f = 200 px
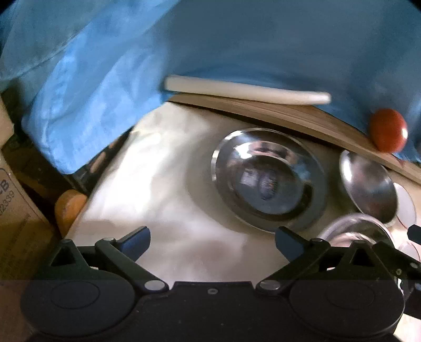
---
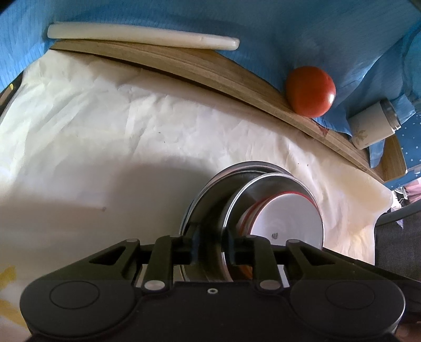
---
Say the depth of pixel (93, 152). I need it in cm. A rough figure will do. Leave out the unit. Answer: 17
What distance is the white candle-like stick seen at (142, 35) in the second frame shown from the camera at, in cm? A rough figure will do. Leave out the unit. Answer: 15
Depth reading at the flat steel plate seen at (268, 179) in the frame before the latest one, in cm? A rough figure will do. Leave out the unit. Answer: 24
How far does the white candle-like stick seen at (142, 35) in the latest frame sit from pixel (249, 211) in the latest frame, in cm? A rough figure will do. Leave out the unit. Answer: 20
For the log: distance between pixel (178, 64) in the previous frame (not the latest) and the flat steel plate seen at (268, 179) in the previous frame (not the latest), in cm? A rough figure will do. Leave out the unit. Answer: 18
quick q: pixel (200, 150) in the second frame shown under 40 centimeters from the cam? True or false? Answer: True.
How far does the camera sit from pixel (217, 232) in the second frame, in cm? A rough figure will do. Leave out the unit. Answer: 13
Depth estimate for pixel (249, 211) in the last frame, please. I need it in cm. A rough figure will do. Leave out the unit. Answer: 14
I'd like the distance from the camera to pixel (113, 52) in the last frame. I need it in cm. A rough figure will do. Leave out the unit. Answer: 15
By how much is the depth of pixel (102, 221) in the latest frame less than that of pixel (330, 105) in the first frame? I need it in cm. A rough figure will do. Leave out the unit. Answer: 8
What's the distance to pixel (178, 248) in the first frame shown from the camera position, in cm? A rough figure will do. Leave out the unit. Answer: 19
